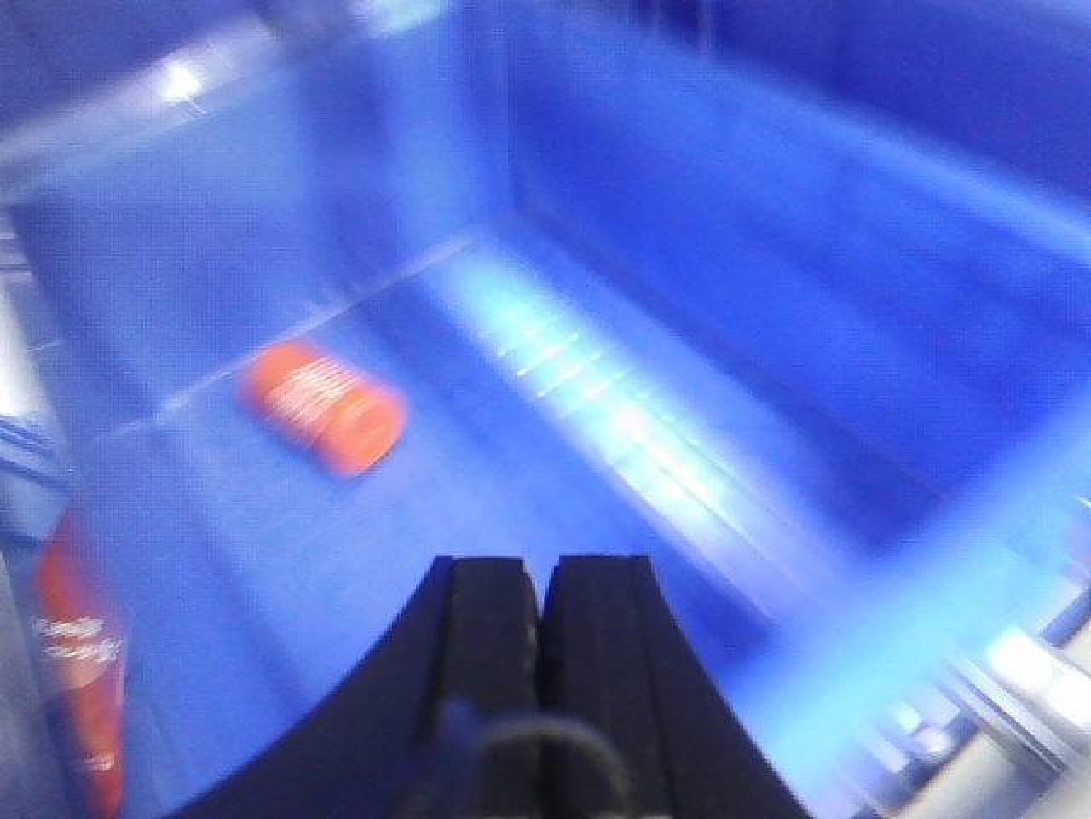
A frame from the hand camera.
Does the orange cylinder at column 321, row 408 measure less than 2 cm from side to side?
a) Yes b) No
b
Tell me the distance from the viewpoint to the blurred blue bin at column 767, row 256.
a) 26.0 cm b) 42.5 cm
b
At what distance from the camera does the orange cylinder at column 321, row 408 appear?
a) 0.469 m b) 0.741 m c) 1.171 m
a
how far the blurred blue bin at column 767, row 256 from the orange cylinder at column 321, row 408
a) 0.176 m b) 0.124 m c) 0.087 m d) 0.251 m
d
